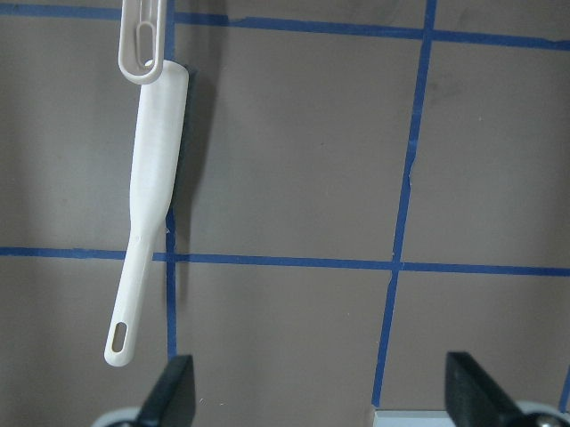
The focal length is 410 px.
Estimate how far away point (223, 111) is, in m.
0.403
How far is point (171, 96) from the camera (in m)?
0.352
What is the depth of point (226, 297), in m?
0.455
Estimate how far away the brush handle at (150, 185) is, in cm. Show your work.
Physical size ~ 27.3 cm
Edges: (126, 363), (168, 61)
Apparent size = sqrt((168 - 126)**2 + (363 - 61)**2) = 305 px
Depth = focal length * physical size / apparent size = 410 * 27.3 / 305 = 36.7 cm
